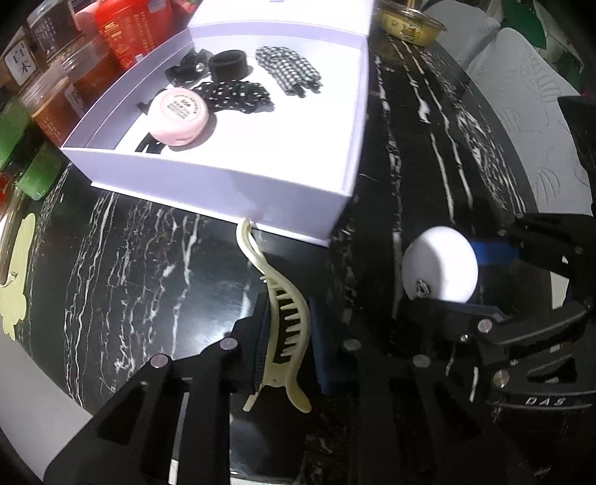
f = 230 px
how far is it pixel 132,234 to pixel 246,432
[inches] Around 6.1 inches, point to point.
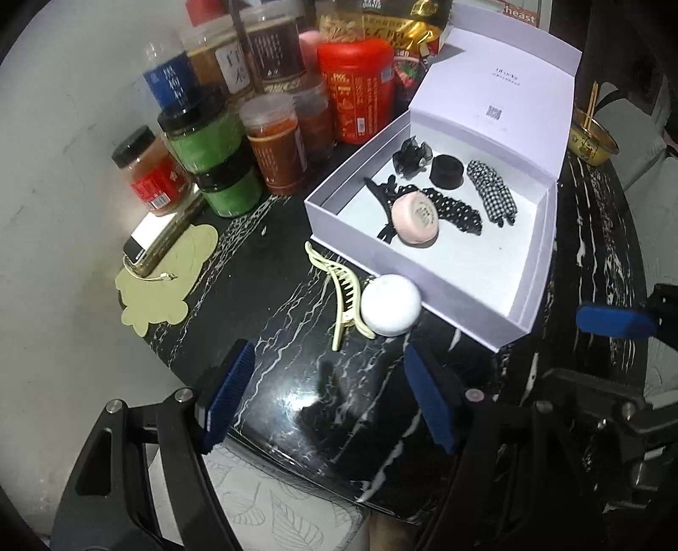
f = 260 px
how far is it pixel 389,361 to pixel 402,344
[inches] Around 0.8 inches, point to point.
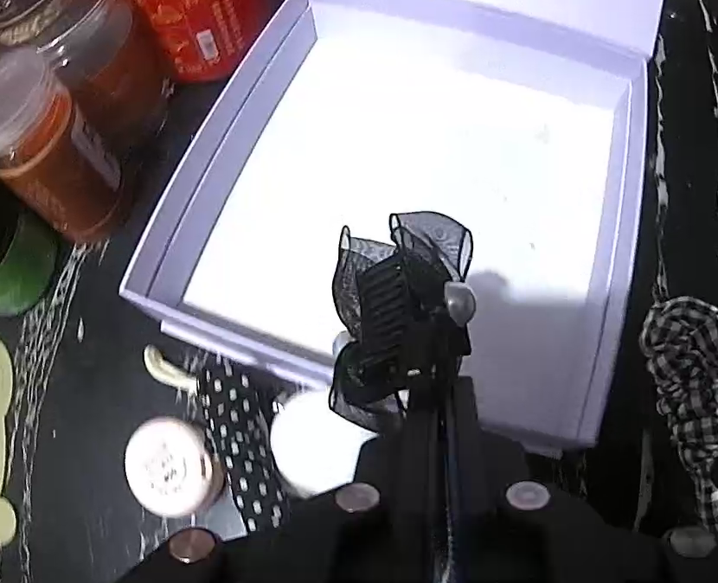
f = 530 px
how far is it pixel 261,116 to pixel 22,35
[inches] Around 6.5 inches, point to point.
